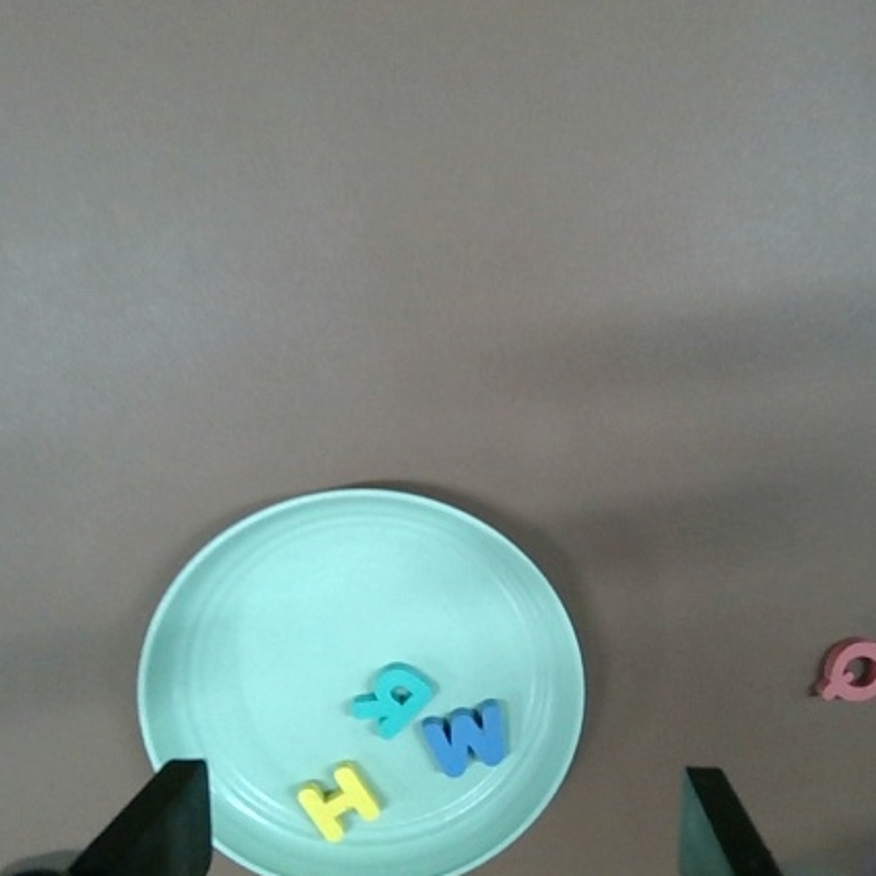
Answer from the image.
lateral correction for the plate @ (328, 588):
Left: 6.8 cm
fingers to the plate @ (328, 588) forward along the gripper's pointing direction:
20.7 cm
wrist frame vert delta from the tool axis to the plate @ (328, 588):
Up: 0.5 cm
